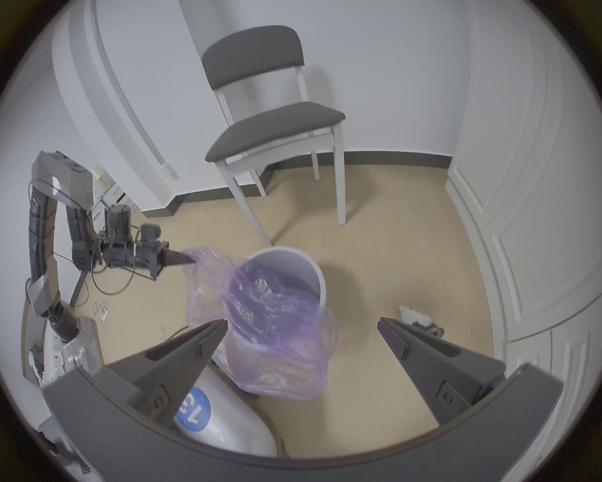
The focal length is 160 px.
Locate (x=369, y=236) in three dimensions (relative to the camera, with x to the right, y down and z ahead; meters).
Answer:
(0.278, -0.020, 0.631)

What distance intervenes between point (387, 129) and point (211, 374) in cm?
121.9

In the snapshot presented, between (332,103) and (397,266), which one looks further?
(332,103)

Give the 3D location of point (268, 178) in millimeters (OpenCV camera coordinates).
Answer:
(-212, -414, 1020)

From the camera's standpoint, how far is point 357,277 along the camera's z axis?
1.789ft

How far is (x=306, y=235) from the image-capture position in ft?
2.302

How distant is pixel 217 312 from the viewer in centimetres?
29.4

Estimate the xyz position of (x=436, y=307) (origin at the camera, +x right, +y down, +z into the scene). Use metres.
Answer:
(0.447, 0.216, 0.414)

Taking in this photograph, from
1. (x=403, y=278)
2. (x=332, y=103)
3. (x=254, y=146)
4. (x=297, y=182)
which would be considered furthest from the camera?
(x=297, y=182)

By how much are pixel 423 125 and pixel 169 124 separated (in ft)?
4.534

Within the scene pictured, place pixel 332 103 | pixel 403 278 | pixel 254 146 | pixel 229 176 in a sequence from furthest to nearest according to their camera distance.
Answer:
pixel 332 103 > pixel 403 278 > pixel 229 176 > pixel 254 146

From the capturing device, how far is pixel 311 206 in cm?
80.3

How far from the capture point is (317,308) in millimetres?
284

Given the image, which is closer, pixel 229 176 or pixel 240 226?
pixel 229 176

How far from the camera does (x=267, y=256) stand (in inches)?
15.79

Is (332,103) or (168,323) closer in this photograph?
(168,323)

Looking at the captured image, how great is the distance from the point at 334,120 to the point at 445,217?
66.3 cm

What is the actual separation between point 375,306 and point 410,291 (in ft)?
0.442

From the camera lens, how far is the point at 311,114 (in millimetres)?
378

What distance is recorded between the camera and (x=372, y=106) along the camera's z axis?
649 mm

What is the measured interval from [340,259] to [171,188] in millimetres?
1332

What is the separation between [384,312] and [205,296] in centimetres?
50.3

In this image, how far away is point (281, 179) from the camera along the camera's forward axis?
39.83 inches
